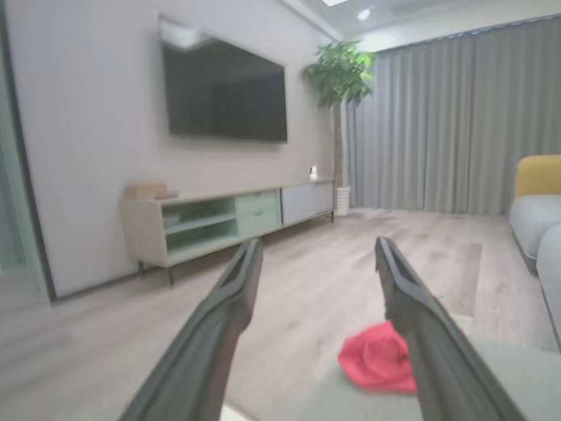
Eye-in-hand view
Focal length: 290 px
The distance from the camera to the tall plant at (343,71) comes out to two hundred ninety-seven centimetres.
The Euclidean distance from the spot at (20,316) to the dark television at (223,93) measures one hundred seventy-nine centimetres.
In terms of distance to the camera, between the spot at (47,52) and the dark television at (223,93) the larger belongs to the dark television at (223,93).
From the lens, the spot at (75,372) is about one hundred four centimetres away.
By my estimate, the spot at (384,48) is three hundred fifty-seven centimetres from the camera.
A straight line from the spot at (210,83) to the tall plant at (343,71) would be one hundred fifty-five centimetres long.
